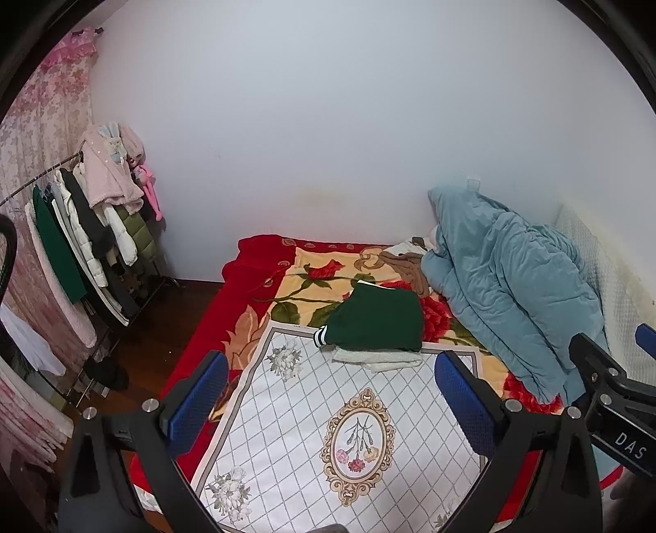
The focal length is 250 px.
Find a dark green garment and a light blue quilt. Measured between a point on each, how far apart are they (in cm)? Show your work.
Dark green garment: pixel (376, 317), depth ≈ 77.2 cm
Light blue quilt: pixel (509, 276), depth ≈ 73.0 cm
Difference across the image ≈ 50.5 cm
Depth difference = 77.2 - 73.0 = 4.2 cm
Total distance = √(difference across the image² + depth difference²) = √(50.5² + 4.2²) = 50.7 cm
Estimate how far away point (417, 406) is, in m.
0.625
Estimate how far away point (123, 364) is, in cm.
115.6
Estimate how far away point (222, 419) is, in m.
0.622
